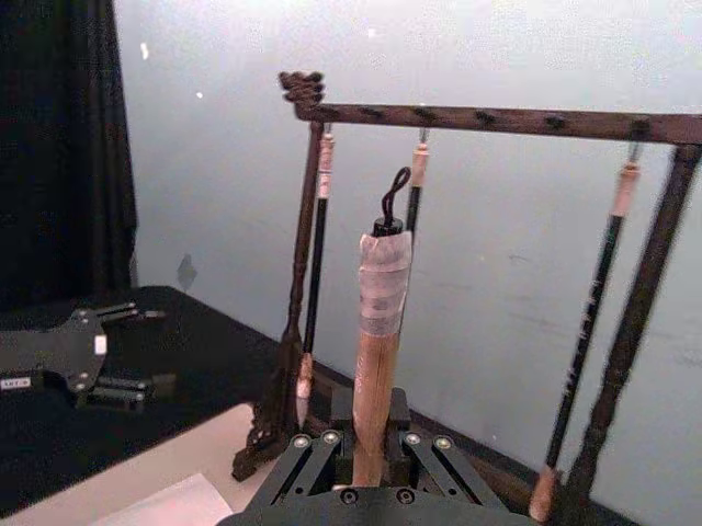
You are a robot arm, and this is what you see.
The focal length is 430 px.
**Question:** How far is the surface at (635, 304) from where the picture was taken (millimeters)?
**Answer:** 227 mm from the camera.

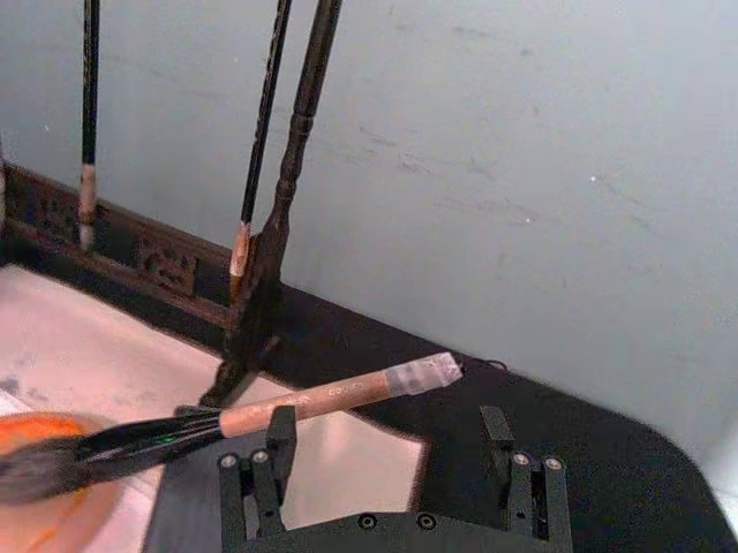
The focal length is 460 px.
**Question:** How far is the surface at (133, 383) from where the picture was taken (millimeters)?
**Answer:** 321 mm from the camera.

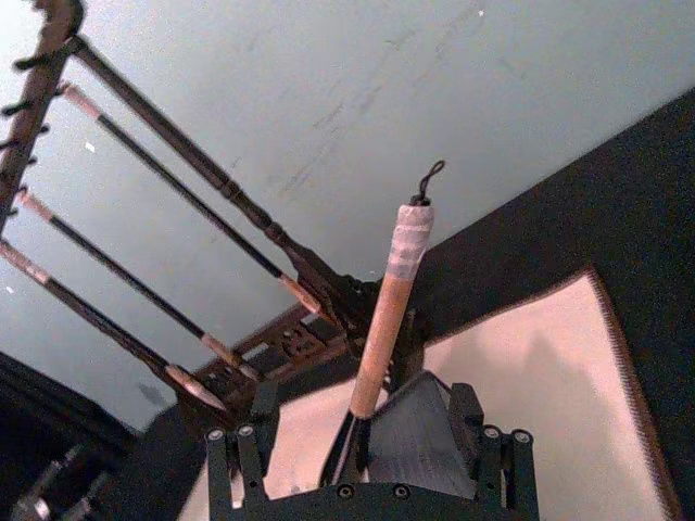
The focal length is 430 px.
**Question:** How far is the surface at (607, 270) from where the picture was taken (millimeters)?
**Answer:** 270 mm from the camera.

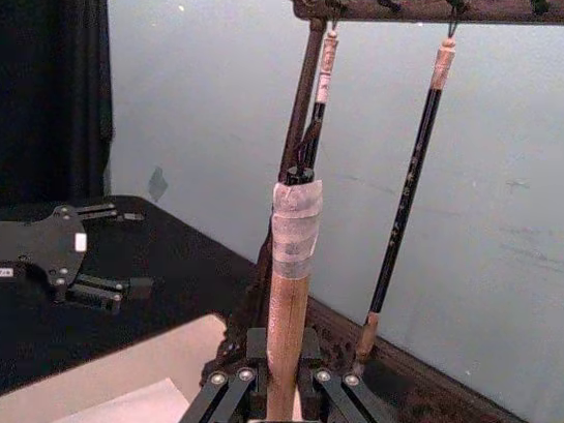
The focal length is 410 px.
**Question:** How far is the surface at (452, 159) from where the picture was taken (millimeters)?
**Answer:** 425 mm from the camera.

